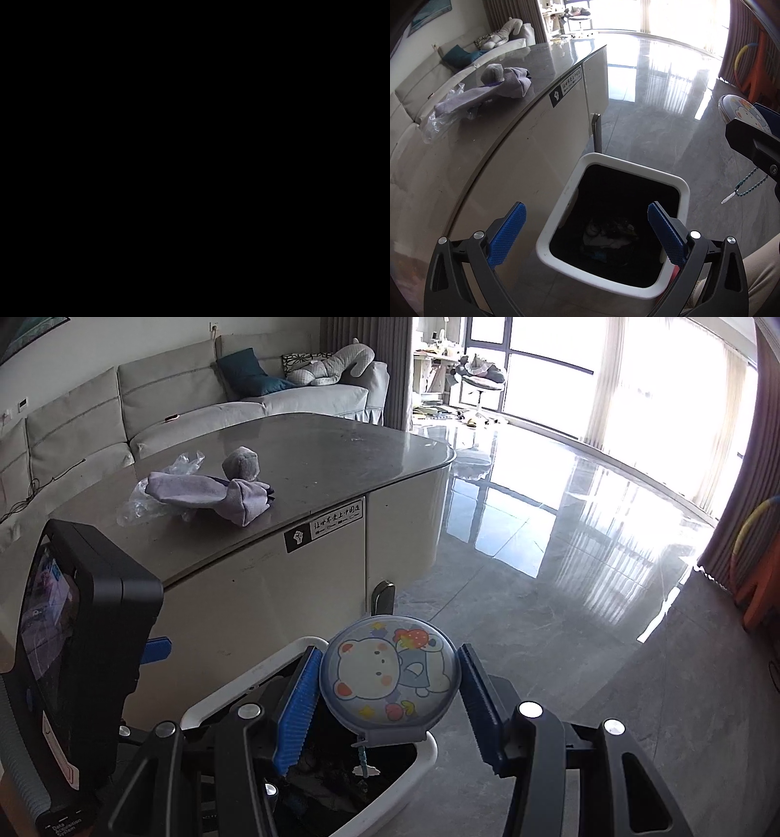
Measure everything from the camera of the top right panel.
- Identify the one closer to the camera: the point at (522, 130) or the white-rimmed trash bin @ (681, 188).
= point at (522, 130)
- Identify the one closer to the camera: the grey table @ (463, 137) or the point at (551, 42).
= grey table @ (463, 137)
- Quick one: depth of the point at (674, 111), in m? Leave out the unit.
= 0.740
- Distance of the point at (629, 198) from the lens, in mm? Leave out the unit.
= 312
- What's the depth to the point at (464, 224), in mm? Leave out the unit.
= 115
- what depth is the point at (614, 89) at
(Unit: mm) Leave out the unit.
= 923
